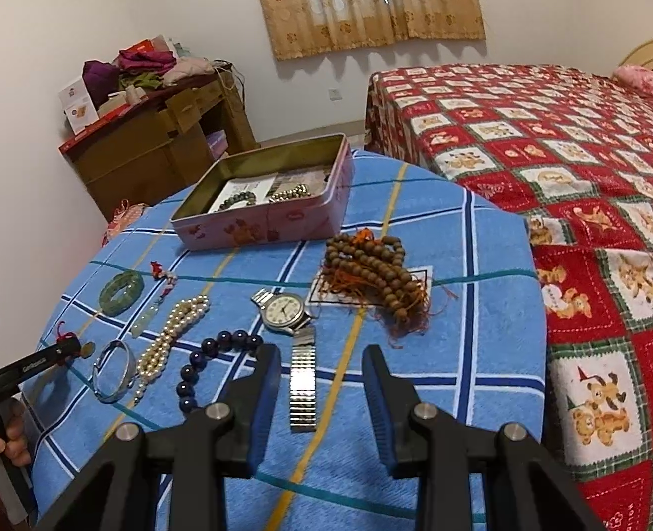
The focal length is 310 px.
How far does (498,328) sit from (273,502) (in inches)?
6.55

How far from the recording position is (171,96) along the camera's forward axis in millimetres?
1019

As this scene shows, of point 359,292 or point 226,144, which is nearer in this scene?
point 359,292

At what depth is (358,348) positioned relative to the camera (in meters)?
0.198

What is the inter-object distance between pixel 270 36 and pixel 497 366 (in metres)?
2.268

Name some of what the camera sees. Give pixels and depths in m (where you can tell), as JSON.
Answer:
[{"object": "brown cabinet", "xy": [150, 150], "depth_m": 1.066}, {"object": "red quilt", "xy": [600, 185]}, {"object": "open pink tin", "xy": [265, 195]}, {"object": "silver watch", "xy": [285, 312], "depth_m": 0.236}, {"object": "blue checked cloth", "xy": [425, 385], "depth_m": 0.160}]

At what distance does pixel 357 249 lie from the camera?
0.236 metres

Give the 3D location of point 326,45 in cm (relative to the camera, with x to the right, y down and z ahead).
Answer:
(1.0, -148.5, 167.8)

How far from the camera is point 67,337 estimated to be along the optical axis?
0.805ft

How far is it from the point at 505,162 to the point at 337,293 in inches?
11.83

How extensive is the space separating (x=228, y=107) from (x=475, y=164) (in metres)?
1.789

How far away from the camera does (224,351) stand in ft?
0.740

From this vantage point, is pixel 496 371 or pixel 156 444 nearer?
pixel 156 444

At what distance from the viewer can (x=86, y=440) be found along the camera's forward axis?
0.168m

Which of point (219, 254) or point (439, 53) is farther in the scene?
point (439, 53)

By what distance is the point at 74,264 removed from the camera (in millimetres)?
1051

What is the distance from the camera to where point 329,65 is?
1.830 meters

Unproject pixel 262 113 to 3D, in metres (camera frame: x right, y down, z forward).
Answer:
(-0.476, -1.152, 2.077)
